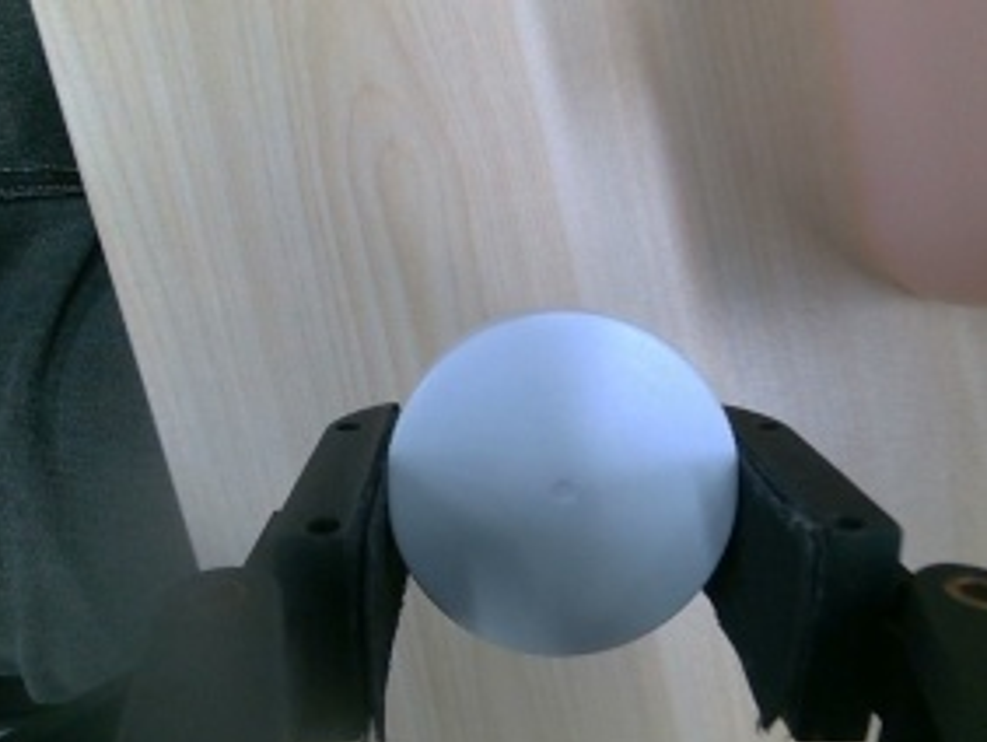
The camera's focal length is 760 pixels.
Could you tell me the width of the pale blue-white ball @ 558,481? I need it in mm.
40
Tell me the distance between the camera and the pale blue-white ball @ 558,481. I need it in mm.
86
